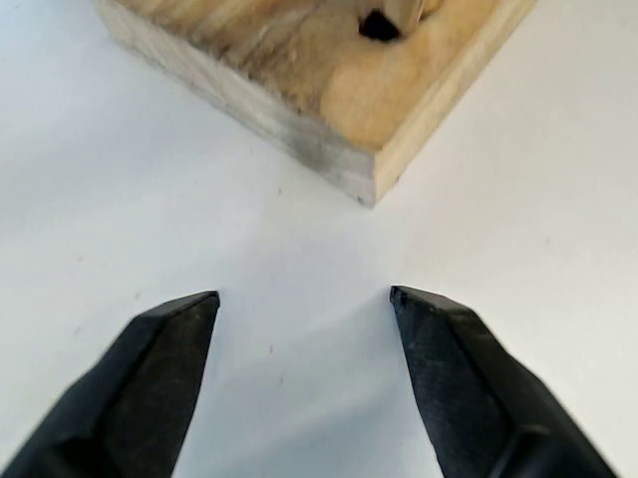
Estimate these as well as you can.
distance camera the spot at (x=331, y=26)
4.0 in
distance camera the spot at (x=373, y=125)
3.5 in
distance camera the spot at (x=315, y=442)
3.5 in
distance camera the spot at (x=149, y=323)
2.8 in
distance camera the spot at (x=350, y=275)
4.1 in
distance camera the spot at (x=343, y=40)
3.9 in
